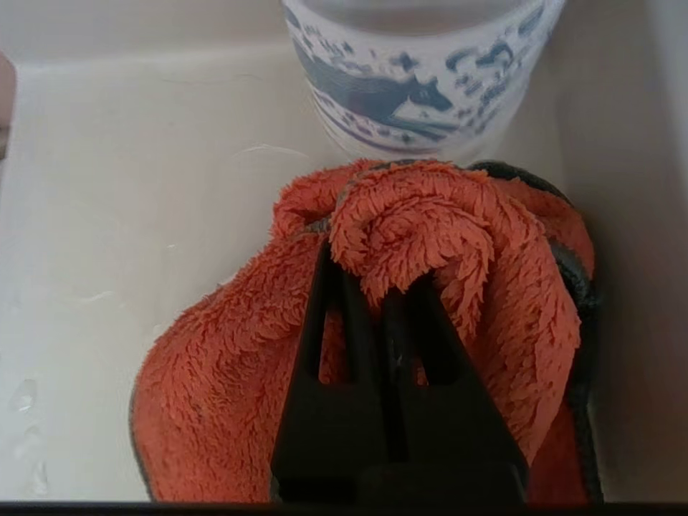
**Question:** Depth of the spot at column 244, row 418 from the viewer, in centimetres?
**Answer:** I'd estimate 11.8 centimetres.

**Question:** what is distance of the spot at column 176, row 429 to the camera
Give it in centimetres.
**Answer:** The spot at column 176, row 429 sits about 11.7 centimetres away.

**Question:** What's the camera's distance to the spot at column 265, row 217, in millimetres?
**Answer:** Somewhere near 176 millimetres.

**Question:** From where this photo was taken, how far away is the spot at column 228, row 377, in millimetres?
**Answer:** The depth is 119 millimetres.

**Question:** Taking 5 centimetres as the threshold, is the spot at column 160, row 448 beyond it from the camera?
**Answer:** Yes.

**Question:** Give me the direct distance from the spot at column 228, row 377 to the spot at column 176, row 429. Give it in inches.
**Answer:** Around 0.7 inches, point to point.

